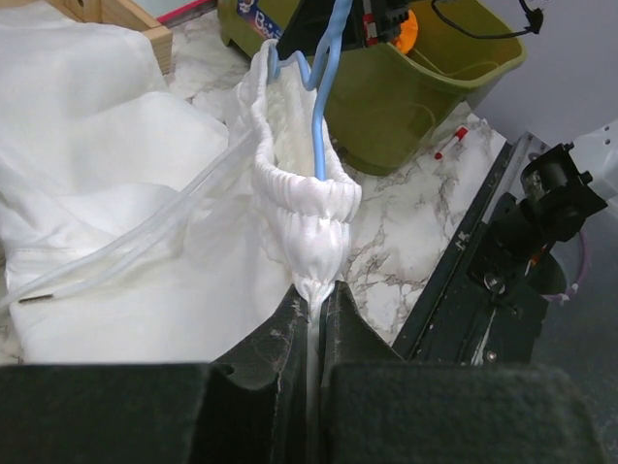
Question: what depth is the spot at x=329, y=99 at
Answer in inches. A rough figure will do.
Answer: 20 inches

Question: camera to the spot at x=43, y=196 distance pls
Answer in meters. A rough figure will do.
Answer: 0.32 meters

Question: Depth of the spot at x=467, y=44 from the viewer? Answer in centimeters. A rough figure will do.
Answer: 60 centimeters

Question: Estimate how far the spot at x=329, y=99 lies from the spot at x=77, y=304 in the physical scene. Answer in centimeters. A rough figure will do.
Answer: 34 centimeters

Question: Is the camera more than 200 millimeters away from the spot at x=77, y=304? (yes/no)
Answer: yes

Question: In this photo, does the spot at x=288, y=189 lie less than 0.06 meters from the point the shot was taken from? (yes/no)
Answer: no

